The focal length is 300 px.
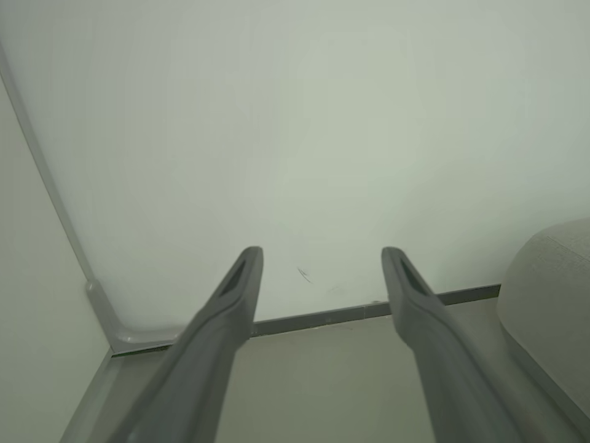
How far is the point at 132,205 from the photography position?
726 millimetres

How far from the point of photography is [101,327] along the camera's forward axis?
78.3cm

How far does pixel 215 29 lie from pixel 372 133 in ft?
1.23

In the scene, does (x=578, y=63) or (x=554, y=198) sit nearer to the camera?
(x=578, y=63)

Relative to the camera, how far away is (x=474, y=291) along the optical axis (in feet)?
2.81

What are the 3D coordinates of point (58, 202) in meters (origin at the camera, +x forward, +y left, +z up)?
(0.707, 0.525, 0.042)

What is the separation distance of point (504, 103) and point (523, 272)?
39.2 centimetres

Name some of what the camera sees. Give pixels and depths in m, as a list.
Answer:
- pale wall (329, 123): 0.665 m

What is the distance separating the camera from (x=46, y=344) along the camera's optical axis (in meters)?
0.61

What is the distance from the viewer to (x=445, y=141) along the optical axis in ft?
2.24

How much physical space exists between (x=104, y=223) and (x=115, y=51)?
369 millimetres

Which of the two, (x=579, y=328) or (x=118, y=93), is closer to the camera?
(x=579, y=328)

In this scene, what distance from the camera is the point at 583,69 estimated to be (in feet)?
2.01

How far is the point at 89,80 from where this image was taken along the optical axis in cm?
62.9

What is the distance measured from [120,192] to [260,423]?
1.964ft

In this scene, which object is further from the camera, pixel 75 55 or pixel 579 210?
pixel 579 210

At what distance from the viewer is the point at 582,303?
426 mm

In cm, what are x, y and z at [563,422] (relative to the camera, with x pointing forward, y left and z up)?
(50.4, -53.8, -40.5)
